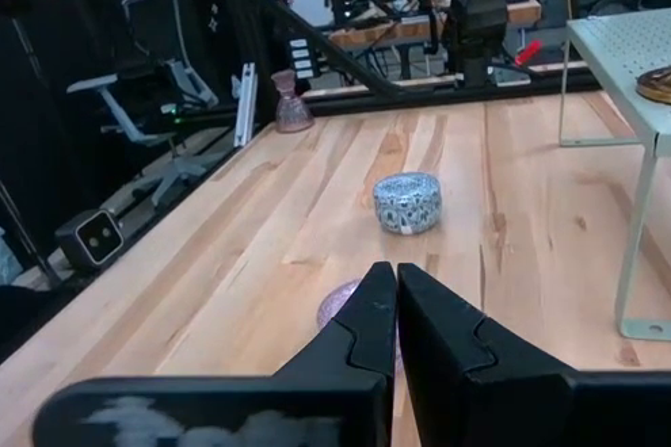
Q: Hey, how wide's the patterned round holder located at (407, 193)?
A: About 5.8 centimeters.
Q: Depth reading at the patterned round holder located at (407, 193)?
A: About 38.6 centimeters.
